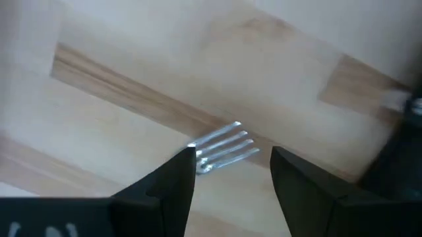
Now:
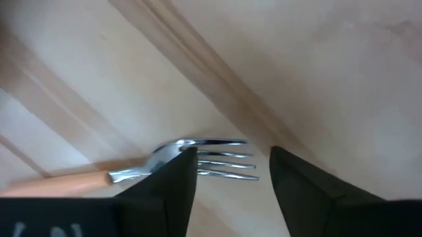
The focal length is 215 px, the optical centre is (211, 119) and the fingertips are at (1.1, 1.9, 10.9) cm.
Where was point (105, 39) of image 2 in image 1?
[59, 106]
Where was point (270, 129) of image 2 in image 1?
[204, 123]
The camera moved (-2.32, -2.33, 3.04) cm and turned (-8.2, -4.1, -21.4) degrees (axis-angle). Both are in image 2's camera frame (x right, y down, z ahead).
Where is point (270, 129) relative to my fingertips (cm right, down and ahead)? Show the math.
Match in image 1: (204, 123)
Lens distortion: small
Without the rotation = (204, 123) rotated by (8.2, 4.1, 21.4) degrees = (224, 93)
Parallax in x = 224 − 270 = -46 px
Pixels from centre = 224 − 211 = 13 px
Depth = (focal length × move right − pixels from centre × move ahead) / parallax = (215 × (-2.32) − 13 × 3.04) / (-46) = (-498.8 − 39.52) / (-46) = -538.32 / (-46) = 11.7 cm
Right of the camera = (x − centre x) × depth / focal length = (270 − 211) × 11.7 / 215 = 3.2 cm
Down from the camera = (y − centre y) × depth / focal length = (129 − 119) × 11.7 / 215 = 0.5 cm
From the fingertips = (right, down, depth) − fingertips = (3.2, 0.5, 11.7) − (1.1, 1.9, 10.9) = (2.1, -1.4, 0.8) cm
Between the fingers? maybe
